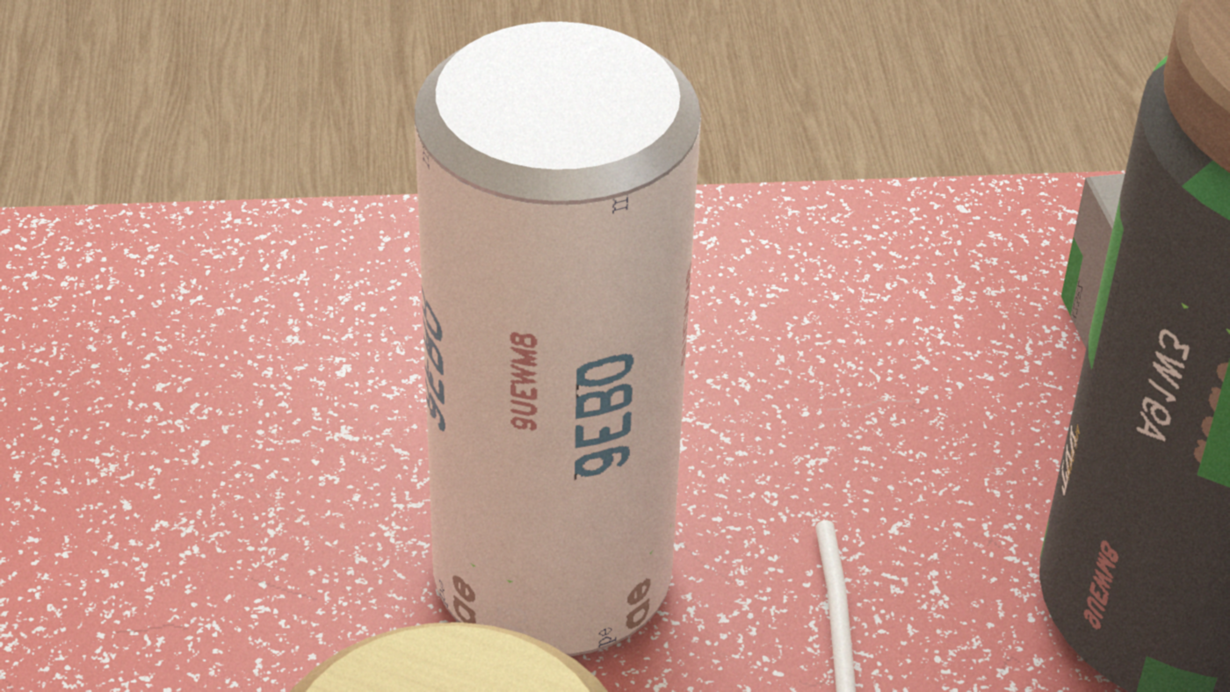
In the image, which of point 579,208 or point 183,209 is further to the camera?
point 183,209

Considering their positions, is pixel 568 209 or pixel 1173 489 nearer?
pixel 568 209

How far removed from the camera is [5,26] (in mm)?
2273

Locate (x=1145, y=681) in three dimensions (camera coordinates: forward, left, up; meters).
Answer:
(0.491, -0.111, -0.070)

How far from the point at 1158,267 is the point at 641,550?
12.4 cm

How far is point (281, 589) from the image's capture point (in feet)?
1.701

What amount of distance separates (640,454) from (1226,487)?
11.4 centimetres

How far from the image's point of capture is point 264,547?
52.8 centimetres

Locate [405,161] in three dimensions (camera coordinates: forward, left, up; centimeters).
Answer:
(213.7, 19.1, 16.8)

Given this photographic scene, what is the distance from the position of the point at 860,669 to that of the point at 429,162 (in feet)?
0.514

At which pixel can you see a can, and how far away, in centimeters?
(555, 327), 43.6 centimeters

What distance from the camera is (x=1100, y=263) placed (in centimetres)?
56.6

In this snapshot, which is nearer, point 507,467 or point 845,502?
point 507,467

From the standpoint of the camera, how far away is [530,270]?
42.7 centimetres

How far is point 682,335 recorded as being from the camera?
461 millimetres

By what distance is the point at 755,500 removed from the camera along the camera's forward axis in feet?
1.778

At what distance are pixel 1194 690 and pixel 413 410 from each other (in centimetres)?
19.2

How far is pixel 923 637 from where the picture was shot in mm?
513
